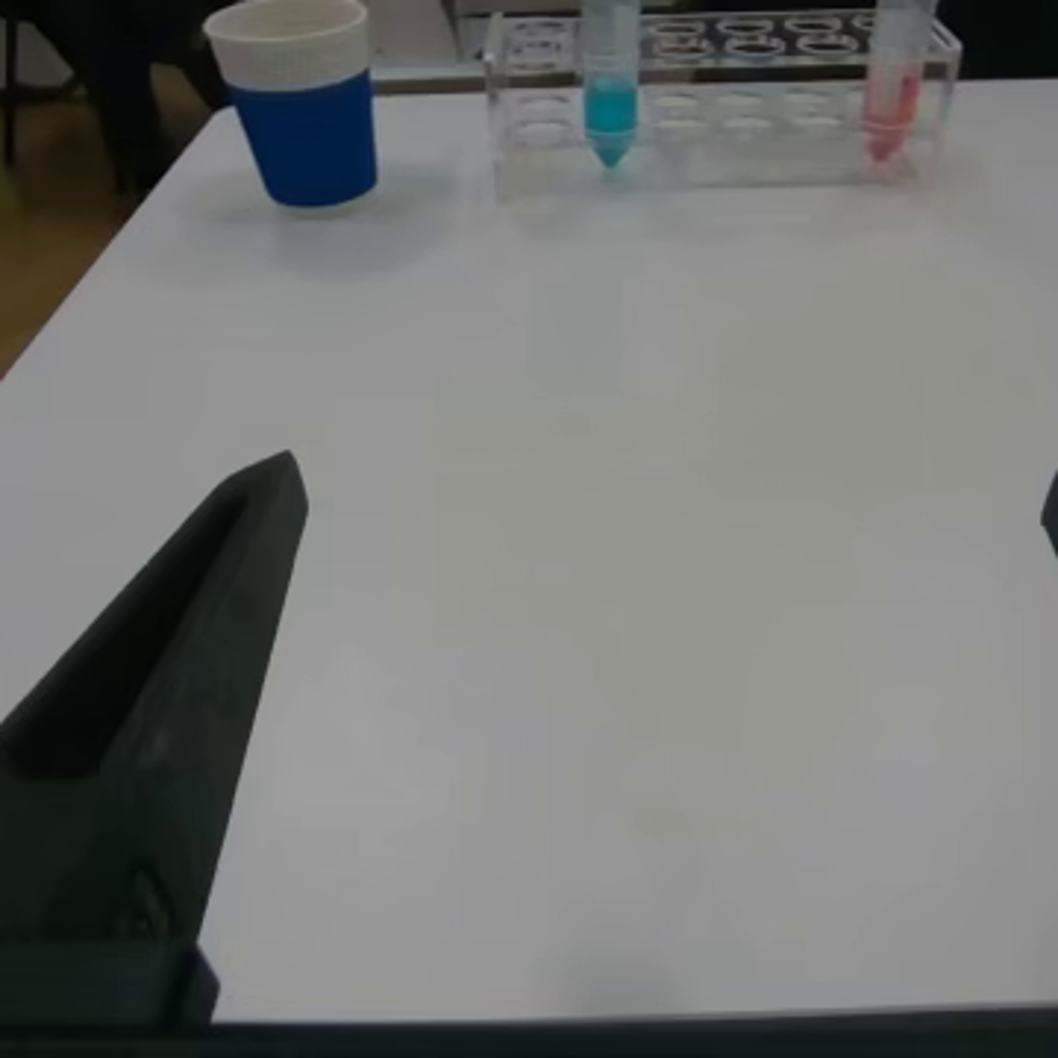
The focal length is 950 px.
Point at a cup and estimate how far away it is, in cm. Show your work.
Location: (286, 113)
Edge pixels: (235, 107), (370, 99)
Size in pixels = √((370 - 235)² + (107 - 99)²) = 135 px
Actual size ≈ 6.5 cm
Depth = focal length · actual size / size in pixels = 950 · 6.5 / 135 = 45.7 cm
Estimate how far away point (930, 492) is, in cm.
33.4
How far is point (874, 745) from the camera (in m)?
0.260
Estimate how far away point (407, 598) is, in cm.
30.2
